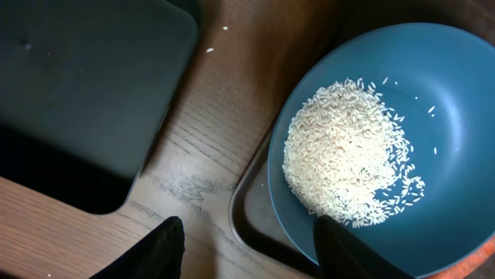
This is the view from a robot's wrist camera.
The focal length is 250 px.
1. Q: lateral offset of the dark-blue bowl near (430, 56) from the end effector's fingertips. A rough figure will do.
14 cm right
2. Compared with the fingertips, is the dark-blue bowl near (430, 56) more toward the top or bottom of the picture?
top
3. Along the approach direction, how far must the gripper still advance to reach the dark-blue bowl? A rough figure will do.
13 cm
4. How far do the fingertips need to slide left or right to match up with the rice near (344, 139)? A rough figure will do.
8 cm right
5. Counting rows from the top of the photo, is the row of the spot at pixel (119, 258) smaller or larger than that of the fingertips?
larger
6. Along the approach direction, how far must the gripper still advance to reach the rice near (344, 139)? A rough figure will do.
13 cm
